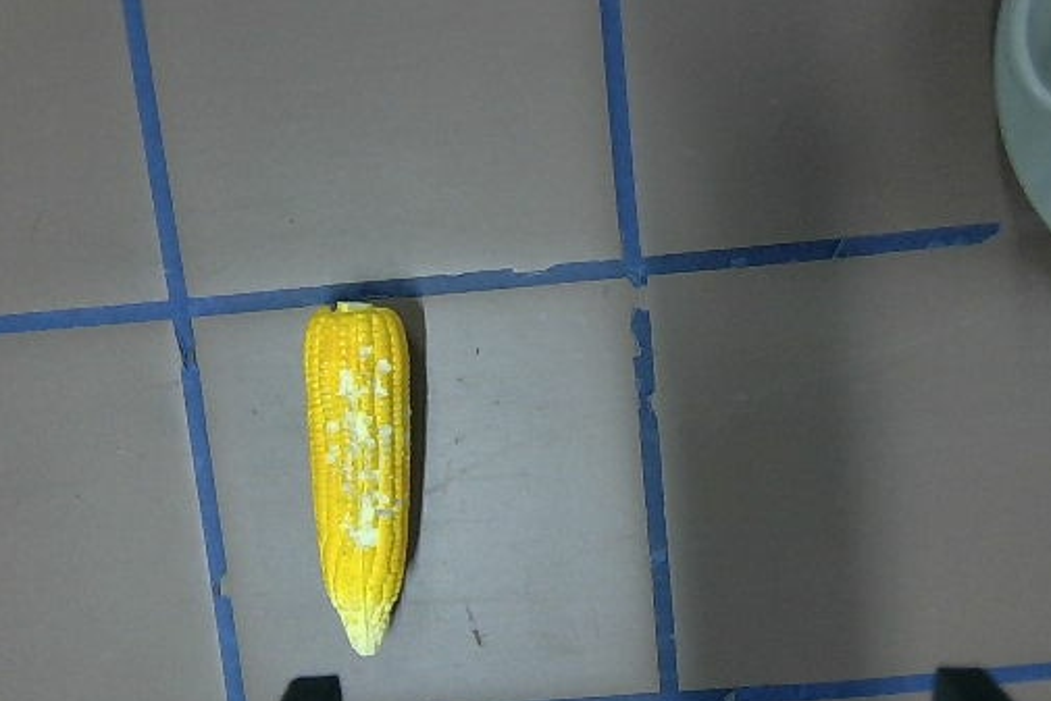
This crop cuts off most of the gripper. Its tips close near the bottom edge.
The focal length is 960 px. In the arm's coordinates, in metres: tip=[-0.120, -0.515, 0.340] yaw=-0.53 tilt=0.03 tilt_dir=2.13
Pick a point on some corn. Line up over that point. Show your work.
Corn: pixel (356, 367)
Going straight down, the gripper lands at: (602, 394)
Gap right in the image ≈ -0.117 m
Gap up in the image ≈ 0.022 m
Image right, in the arm's axes = (cos(yaw), sin(yaw)) = (cos(-0.53), sin(-0.53)) = (0.863, -0.506)
Image up, in the arm's axes = (-sin(yaw), cos(yaw)) = (0.506, 0.863)
Move = gap right * image right + gap up * image up = -0.117 * (0.863, -0.506) + 0.022 * (0.506, 0.863) = (-0.090, 0.078) m
Goal = tip + move = (-0.120, -0.515) + (-0.090, 0.078) = (-0.210, -0.437) m
Length of the move = sqrt((-0.090)^2 + 0.078^2) = 0.119 m
Lined up already (within 0.02 m)? 0.119 >= 0.02, so no
